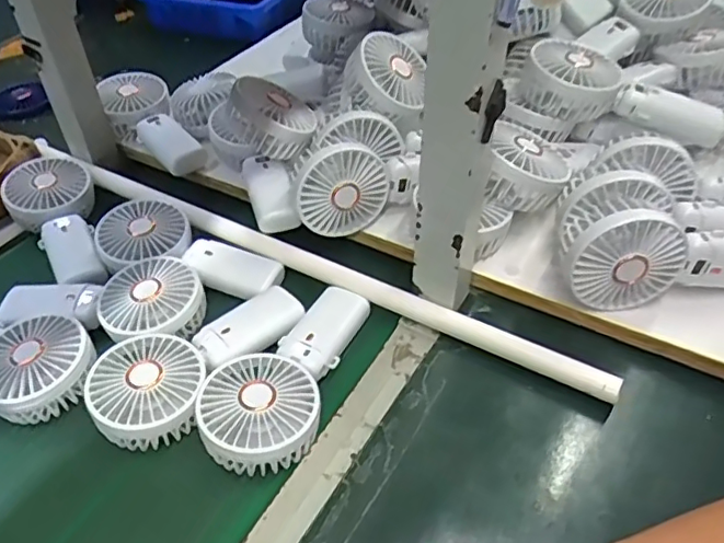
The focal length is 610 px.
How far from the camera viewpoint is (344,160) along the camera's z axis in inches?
20.89

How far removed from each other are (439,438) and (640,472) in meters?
0.139

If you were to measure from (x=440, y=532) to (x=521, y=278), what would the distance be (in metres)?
0.224

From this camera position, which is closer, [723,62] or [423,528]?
[423,528]

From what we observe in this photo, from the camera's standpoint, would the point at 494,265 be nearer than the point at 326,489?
No

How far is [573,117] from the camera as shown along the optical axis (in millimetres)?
597

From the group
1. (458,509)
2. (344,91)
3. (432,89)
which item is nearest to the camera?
(432,89)

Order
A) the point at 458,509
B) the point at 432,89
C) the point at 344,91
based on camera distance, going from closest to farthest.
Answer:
the point at 432,89, the point at 458,509, the point at 344,91

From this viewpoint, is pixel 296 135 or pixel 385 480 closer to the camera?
pixel 385 480

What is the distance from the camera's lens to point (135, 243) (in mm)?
564

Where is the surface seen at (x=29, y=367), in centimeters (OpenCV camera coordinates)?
(-25.6, 7.4, 45.9)

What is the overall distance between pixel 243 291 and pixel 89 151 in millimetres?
267

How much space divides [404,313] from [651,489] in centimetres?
21.8

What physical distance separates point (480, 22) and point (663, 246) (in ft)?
0.775

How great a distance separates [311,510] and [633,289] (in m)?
0.300

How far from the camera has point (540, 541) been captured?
15.86 inches

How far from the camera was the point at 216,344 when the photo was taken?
487 millimetres

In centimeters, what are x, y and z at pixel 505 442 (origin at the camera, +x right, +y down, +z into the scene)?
(10.4, 12.4, 45.4)

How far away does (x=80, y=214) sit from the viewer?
2.035ft

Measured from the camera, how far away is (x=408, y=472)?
43.1 cm

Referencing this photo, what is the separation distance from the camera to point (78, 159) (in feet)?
2.186

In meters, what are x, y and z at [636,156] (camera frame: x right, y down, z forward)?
(0.234, -0.099, 0.538)

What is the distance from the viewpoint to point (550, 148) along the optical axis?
551 millimetres
